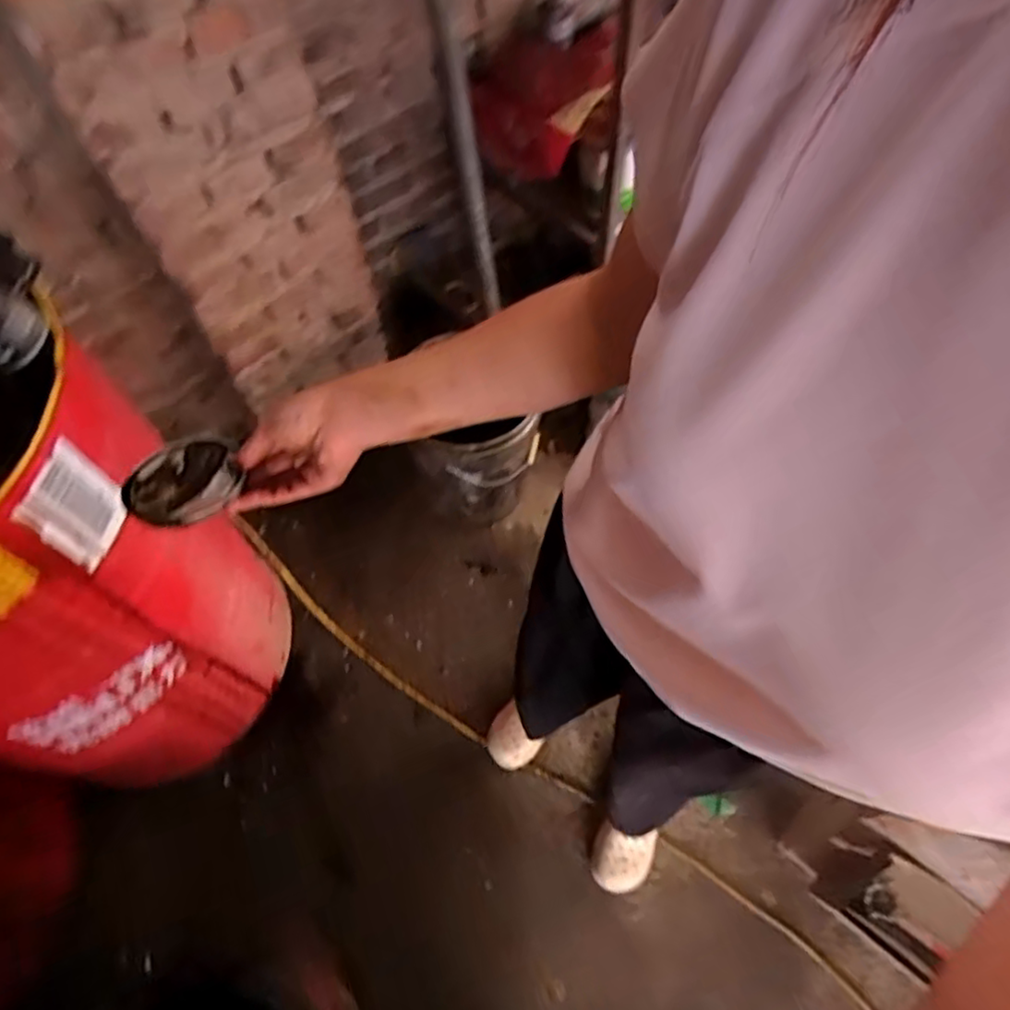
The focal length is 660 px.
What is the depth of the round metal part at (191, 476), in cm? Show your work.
Endpoints: (125, 481), (245, 481)
Actual span ≈ 9.9 cm
Apparent span = 245 - 125 = 120 px
Distance from the camera = focal length × actual span / apparent span = 660 × 9.9 / 120 = 54.5 cm
